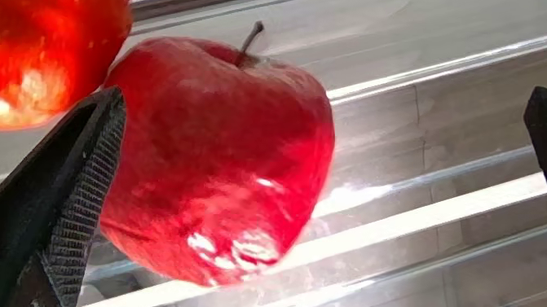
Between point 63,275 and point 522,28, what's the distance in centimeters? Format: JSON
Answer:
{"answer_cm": 26.2}
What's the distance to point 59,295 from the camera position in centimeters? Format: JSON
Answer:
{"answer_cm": 8.6}
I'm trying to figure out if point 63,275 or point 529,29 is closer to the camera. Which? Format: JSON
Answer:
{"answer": "point 63,275"}
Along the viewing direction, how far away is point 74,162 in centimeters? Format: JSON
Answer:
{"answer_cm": 9.3}
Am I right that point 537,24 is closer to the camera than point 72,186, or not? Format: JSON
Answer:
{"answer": false}
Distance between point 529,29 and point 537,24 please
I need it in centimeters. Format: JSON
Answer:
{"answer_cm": 0.5}
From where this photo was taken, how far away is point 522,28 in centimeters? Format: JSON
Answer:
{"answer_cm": 27.0}
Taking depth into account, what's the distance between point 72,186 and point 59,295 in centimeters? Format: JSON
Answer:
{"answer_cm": 1.8}
